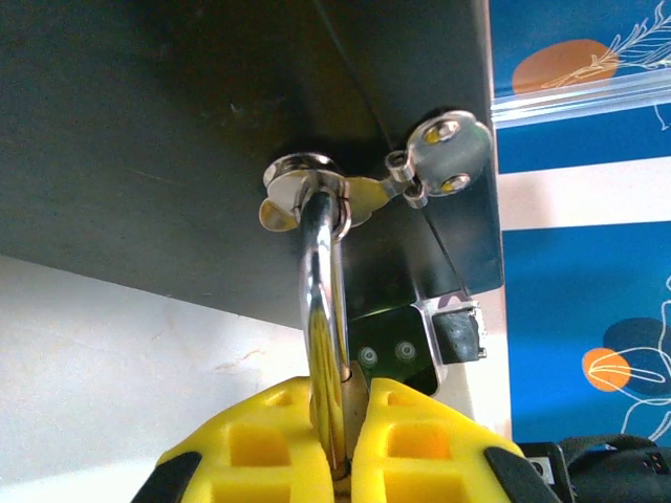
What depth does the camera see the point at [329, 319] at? 0.066 meters
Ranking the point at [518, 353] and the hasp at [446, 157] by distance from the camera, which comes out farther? the point at [518, 353]
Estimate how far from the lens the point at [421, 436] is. 0.070 meters
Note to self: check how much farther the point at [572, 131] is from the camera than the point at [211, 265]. 0.607 meters
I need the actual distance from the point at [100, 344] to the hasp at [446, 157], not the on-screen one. 0.127 meters
